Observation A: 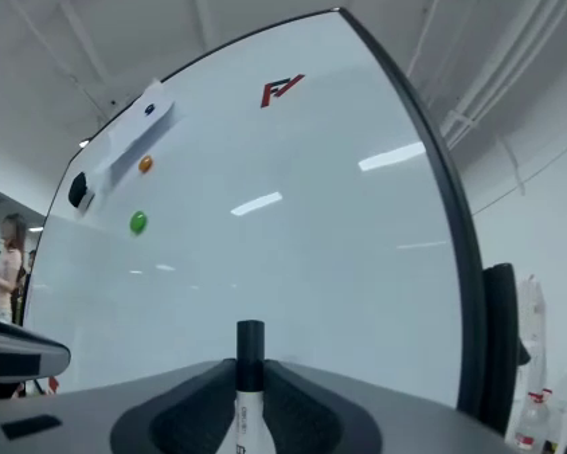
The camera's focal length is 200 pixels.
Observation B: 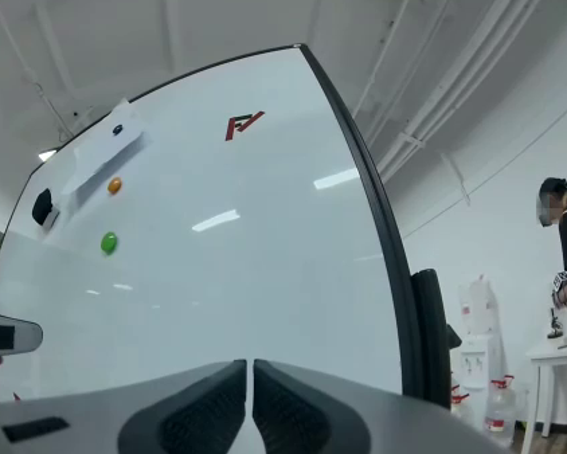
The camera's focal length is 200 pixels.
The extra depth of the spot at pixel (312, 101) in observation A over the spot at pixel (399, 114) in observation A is 4.2 cm.
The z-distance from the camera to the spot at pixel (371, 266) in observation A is 13.8 cm.
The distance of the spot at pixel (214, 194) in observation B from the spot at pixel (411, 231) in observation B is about 308.4 cm.
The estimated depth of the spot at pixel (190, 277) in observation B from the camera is 18.8 cm.
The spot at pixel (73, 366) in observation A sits 17.9 cm from the camera.
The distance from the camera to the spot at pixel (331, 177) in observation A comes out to 17.7 cm.
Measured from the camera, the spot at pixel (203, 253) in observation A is 18.4 cm away.
